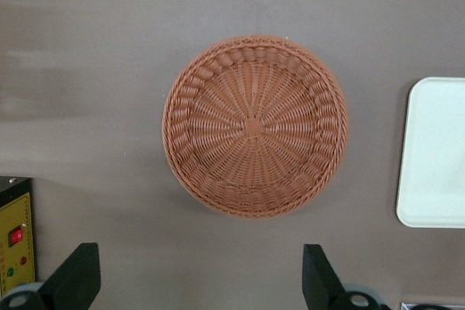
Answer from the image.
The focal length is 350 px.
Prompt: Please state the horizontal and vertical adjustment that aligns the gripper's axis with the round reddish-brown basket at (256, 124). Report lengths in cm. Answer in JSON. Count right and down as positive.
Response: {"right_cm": 5.9, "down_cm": -0.6}

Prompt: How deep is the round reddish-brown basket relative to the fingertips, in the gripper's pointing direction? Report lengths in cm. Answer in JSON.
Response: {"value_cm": 42.7}

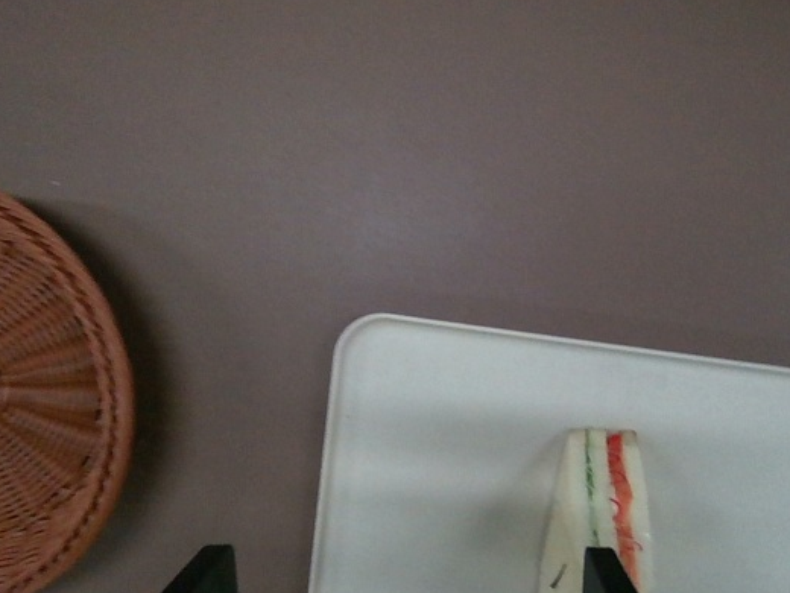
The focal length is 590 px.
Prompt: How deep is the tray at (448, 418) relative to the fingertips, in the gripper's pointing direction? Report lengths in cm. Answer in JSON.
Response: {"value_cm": 25.2}

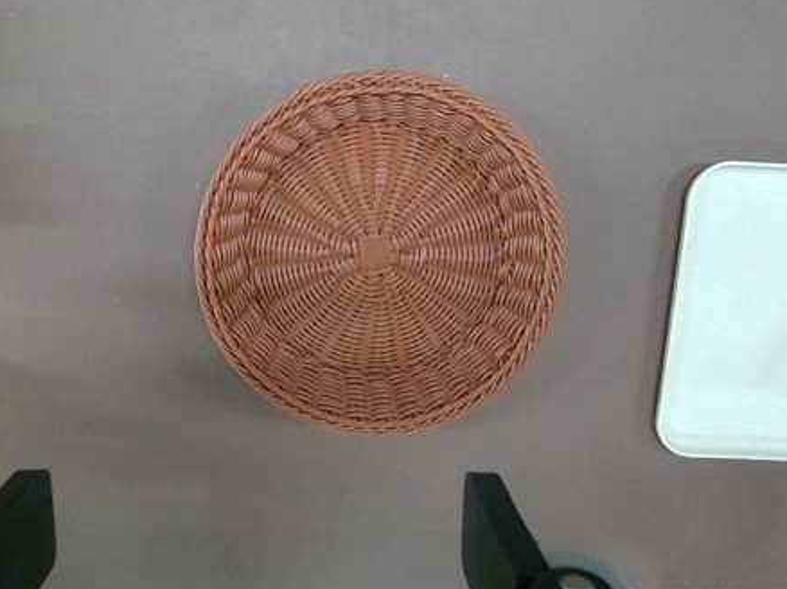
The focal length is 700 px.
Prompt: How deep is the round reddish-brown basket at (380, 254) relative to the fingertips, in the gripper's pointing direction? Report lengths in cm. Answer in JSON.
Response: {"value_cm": 43.1}

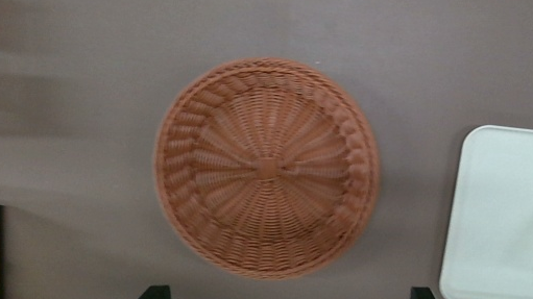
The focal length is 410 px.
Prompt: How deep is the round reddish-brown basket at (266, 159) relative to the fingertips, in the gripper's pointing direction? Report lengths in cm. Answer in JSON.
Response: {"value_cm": 40.0}

